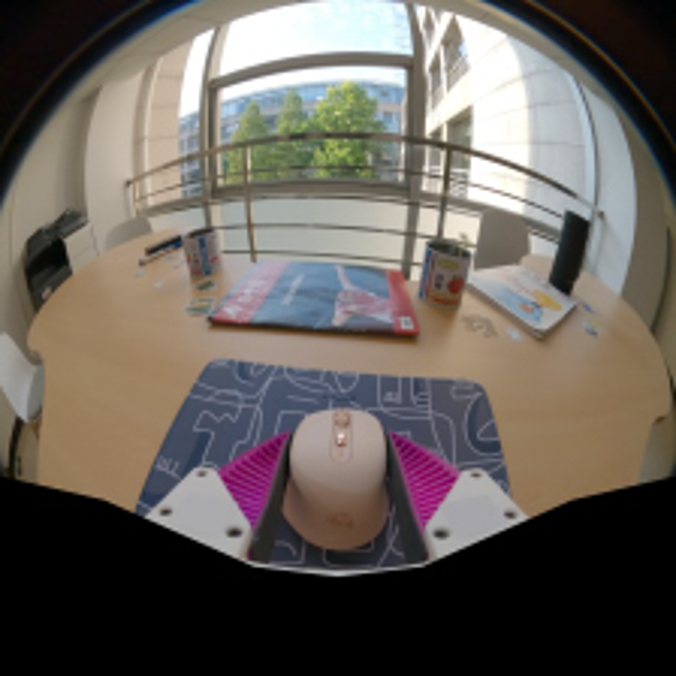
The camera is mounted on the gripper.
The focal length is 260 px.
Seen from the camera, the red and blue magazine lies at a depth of 15.1 inches.
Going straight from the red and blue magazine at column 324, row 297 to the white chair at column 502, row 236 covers 48.0 inches.
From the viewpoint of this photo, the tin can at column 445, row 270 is 13.6 inches away.
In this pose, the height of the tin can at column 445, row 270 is 3.2 inches.
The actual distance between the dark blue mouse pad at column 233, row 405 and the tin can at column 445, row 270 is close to 12.5 inches.
